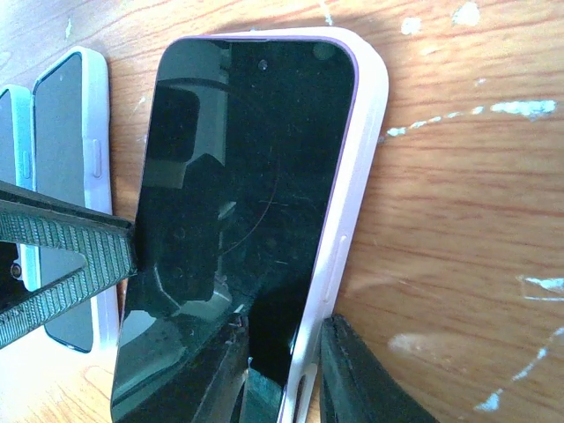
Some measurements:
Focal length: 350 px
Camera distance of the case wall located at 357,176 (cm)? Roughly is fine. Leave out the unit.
8
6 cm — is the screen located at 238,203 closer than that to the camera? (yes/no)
no
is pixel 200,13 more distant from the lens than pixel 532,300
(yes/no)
yes
